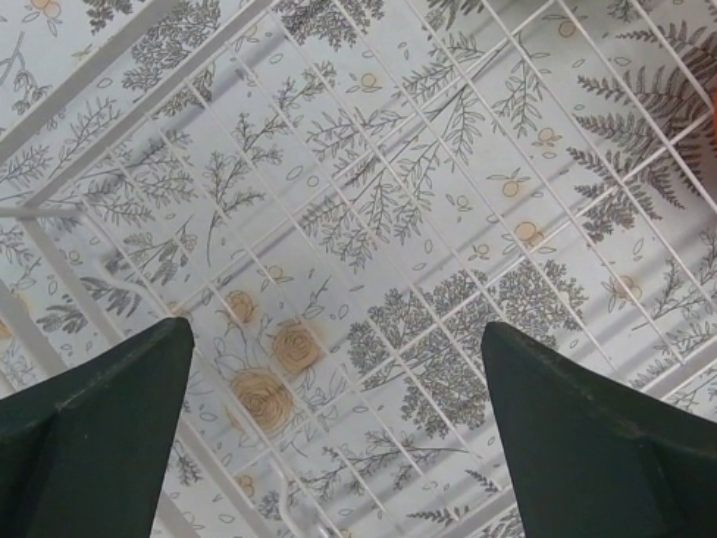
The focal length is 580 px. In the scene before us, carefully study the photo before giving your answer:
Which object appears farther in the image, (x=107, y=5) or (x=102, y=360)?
(x=107, y=5)

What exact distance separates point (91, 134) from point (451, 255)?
0.21m

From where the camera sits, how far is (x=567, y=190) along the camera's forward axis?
31.1cm

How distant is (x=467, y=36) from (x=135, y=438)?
0.888 feet

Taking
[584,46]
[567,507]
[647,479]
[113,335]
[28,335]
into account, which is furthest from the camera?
[113,335]

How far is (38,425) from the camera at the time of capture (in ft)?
0.25

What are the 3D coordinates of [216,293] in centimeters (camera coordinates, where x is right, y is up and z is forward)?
(-8.1, -1.4, 32.6)

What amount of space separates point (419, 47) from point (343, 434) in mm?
218

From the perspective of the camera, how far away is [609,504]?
0.08 meters

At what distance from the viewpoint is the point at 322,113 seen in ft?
1.03

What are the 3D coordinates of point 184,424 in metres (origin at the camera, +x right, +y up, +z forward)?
(-0.102, -0.091, 0.336)

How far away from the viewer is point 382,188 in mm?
317

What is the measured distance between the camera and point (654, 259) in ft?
1.02

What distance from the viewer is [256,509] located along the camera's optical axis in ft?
1.11

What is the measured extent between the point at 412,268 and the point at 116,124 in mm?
184

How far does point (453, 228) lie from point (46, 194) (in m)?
0.23

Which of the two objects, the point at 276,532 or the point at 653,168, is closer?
the point at 653,168

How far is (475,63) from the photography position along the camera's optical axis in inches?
12.04

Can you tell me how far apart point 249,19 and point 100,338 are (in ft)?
0.66

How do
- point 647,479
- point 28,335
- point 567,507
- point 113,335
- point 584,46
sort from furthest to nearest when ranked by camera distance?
point 113,335, point 584,46, point 28,335, point 567,507, point 647,479

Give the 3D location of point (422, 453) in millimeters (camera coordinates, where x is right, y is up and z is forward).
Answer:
(36, -105, 329)

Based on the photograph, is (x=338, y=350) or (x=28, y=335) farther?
(x=338, y=350)

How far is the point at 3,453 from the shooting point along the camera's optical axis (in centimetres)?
6.8
